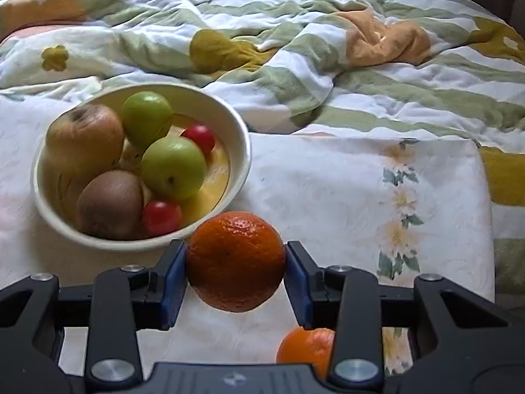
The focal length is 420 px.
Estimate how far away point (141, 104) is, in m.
0.368
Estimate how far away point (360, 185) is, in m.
0.364
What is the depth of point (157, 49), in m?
0.803
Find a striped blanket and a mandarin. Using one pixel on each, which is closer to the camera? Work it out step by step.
Striped blanket: at (55, 17), depth ≈ 91.6 cm
Mandarin: at (234, 253), depth ≈ 12.2 cm
Depths: 12.2 < 91.6
Answer: mandarin
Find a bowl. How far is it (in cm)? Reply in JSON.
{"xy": [191, 102], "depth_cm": 41.4}
